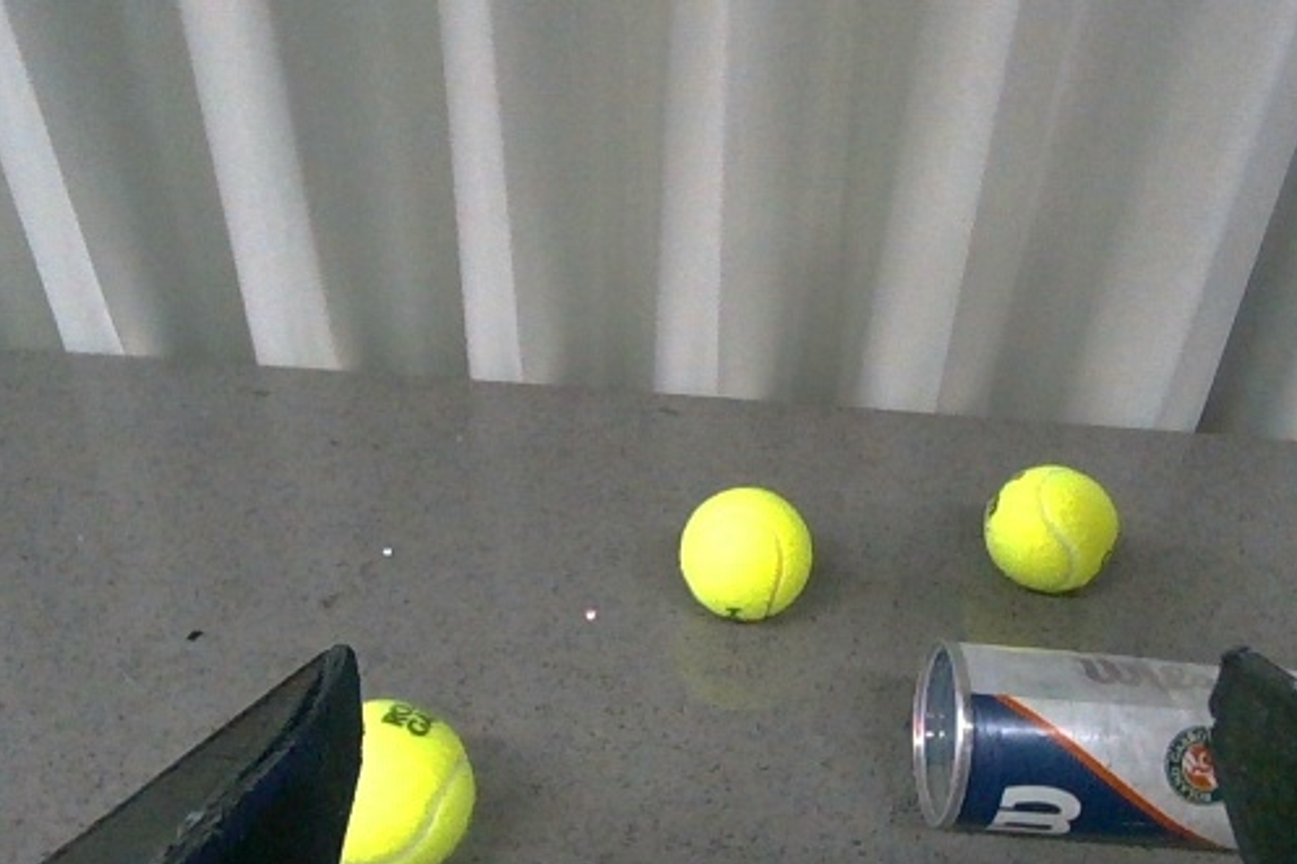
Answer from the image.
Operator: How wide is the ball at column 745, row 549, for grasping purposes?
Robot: Looks like 65 millimetres.
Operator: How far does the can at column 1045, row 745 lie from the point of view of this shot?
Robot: About 390 millimetres from the camera.
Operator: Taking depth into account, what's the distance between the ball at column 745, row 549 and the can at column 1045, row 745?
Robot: Estimated: 170 millimetres.
